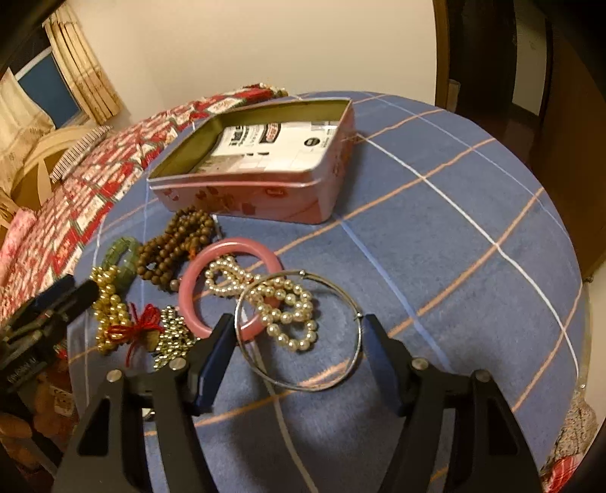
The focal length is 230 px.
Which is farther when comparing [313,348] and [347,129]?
[347,129]

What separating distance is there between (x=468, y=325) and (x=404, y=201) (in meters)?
0.107

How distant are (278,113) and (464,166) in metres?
0.225

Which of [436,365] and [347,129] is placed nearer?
[436,365]

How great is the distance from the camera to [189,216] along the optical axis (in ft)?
0.622

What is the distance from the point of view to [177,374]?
65 millimetres

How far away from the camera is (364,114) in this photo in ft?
0.845

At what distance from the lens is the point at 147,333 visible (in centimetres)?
15.3

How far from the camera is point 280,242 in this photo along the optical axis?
17.4 cm

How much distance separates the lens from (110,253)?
0.677ft

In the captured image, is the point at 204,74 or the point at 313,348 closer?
the point at 313,348

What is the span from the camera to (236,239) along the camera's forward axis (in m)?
0.171

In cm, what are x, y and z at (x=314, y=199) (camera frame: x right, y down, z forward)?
(1.3, -4.1, 15.7)

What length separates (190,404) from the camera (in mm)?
58

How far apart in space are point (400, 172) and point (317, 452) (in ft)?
0.725

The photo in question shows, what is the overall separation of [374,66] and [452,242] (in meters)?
1.306

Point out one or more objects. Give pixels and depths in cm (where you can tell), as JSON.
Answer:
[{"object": "pearl strand", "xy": [282, 307]}, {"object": "pink bangle", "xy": [227, 247]}, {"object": "blue checked cloth", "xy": [455, 247], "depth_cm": 13.5}, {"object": "open pink tin", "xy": [265, 197], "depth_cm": 16.8}, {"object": "thin silver bangle", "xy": [303, 385]}]

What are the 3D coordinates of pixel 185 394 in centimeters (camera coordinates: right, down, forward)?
(-3.6, 4.4, 6.1)
